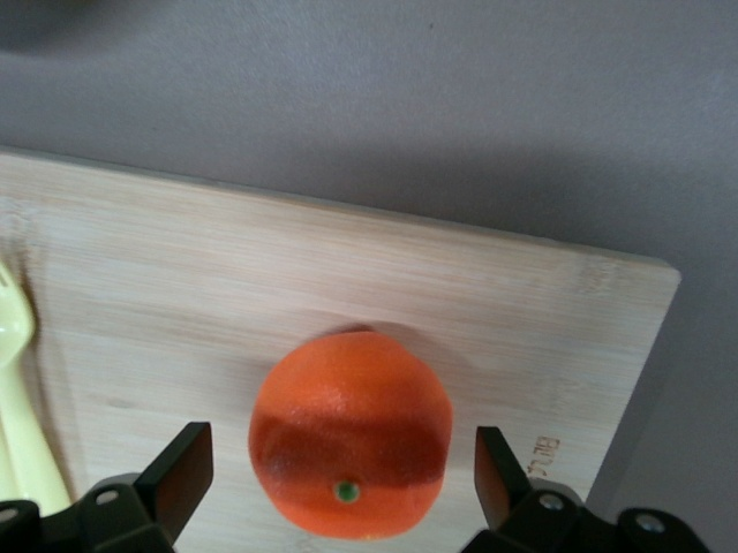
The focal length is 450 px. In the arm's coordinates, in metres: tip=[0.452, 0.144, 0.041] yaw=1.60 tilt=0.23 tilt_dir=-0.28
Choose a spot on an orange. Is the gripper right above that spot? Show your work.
Orange: at (348, 433)
Going straight down, the gripper lands at: (344, 450)
Gap right in the picture: about 0.004 m
Gap up in the picture: about 0.019 m
Picture right, in the arm's axes = (cos(yaw), sin(yaw)) = (cos(1.60), sin(1.60)) = (-0.029, 1.000)
Picture up, in the arm's axes = (-sin(yaw), cos(yaw)) = (-1.000, -0.029)
Move = gap right * picture right + gap up * picture up = 0.004 * (-0.029, 1.000) + 0.019 * (-1.000, -0.029) = (-0.019, 0.003) m
Goal = tip + move = (0.452, 0.144) + (-0.019, 0.003) = (0.433, 0.147) m
Distance to move = sqrt((-0.019)^2 + 0.003^2) = 0.019 m
Lined up (within 0.02 m)? 0.019 < 0.02, so yes
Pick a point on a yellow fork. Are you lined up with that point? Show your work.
Yellow fork: at (13, 381)
Going straight down, the gripper lands at: (344, 450)
Gap right in the picture: about -0.155 m
Gap up in the picture: about 0.008 m
Picture right, in the arm's axes = (cos(yaw), sin(yaw)) = (cos(1.60), sin(1.60)) = (-0.029, 1.000)
Picture up, in the arm's axes = (-sin(yaw), cos(yaw)) = (-1.000, -0.029)
Move = gap right * picture right + gap up * picture up = -0.155 * (-0.029, 1.000) + 0.008 * (-1.000, -0.029) = (-0.004, -0.155) m
Goal = tip + move = (0.452, 0.144) + (-0.004, -0.155) = (0.448, -0.011) m
Distance to move = sqrt((-0.004)^2 + (-0.155)^2) = 0.155 m
Lined up (within 0.02 m)? 0.155 >= 0.02, so no
